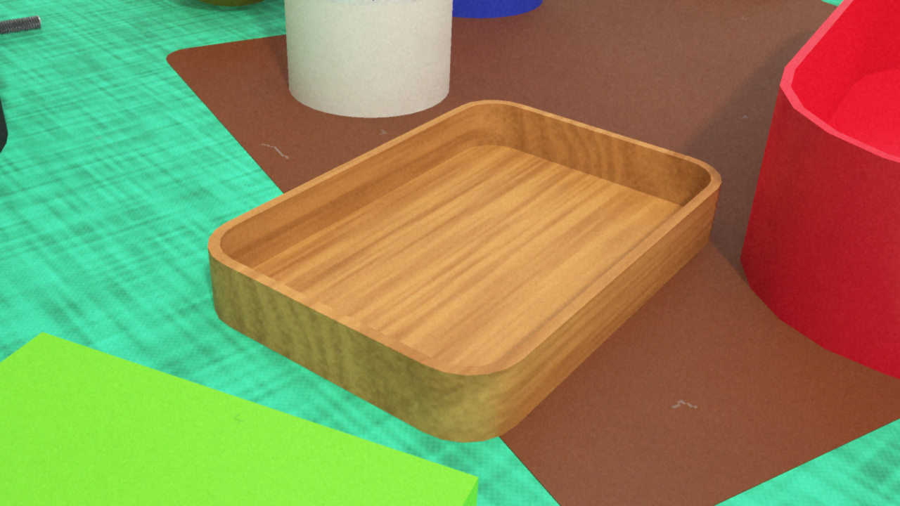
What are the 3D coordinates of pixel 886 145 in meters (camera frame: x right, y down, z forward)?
(0.147, -0.036, 0.326)

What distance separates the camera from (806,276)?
0.753ft

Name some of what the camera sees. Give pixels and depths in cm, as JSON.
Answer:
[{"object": "bolt", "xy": [20, 24], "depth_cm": 38.8}]

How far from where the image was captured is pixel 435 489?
12.7cm

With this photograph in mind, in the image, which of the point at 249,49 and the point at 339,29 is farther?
the point at 249,49

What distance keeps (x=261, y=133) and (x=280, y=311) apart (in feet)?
0.404

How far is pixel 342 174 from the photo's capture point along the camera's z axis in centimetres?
26.2

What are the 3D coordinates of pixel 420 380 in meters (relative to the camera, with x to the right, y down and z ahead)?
(-0.006, 0.026, 0.194)

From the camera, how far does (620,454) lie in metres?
0.197

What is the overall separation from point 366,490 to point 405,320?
0.103 m

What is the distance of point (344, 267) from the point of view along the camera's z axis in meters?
0.248

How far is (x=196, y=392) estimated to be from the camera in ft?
0.466

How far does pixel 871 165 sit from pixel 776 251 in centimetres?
3.8

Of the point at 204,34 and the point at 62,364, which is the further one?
the point at 204,34

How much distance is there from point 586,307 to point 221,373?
0.082 m

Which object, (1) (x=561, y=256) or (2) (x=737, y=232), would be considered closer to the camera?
(1) (x=561, y=256)

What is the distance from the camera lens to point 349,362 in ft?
0.675

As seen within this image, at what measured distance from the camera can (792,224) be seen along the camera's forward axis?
0.231 m
